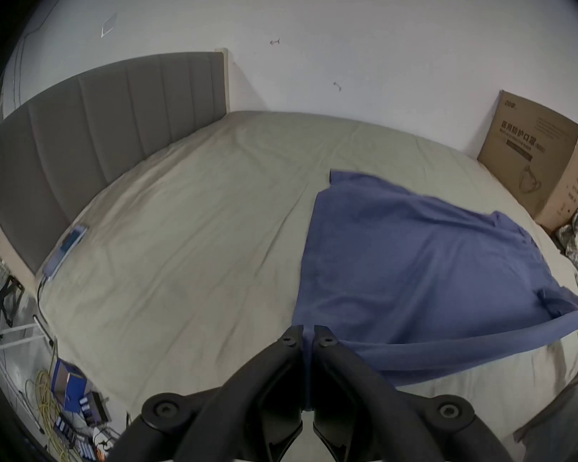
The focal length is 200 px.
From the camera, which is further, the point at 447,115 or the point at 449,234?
the point at 447,115

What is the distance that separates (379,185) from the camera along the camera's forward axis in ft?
1.232

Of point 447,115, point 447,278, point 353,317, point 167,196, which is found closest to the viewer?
point 353,317

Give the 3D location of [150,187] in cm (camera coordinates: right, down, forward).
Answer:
(-31.9, -10.2, 38.9)

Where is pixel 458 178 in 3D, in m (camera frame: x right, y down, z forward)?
(0.556, -0.185, 0.496)

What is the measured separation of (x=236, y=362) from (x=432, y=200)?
43.3 cm

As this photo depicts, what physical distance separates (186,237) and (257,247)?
113 mm

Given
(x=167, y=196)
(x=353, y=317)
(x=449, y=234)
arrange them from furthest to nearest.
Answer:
(x=167, y=196), (x=449, y=234), (x=353, y=317)

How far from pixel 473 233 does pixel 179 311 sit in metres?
0.503

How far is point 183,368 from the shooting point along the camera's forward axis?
15.0 cm

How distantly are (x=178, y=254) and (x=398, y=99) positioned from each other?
112.0cm

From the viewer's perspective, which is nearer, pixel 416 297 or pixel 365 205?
pixel 416 297

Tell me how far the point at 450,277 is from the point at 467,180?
21.20 inches

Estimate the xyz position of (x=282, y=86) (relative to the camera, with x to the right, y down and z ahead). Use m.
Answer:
(-0.052, -0.753, 0.886)

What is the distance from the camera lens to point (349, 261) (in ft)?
0.814

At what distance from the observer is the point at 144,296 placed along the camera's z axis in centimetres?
20.5

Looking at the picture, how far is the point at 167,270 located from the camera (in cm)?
23.5

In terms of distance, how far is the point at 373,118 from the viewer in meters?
0.890

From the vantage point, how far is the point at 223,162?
0.461m

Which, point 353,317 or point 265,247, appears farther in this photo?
point 265,247

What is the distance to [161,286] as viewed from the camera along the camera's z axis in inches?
8.51

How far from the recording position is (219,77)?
0.793 metres

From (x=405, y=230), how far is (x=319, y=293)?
184 millimetres
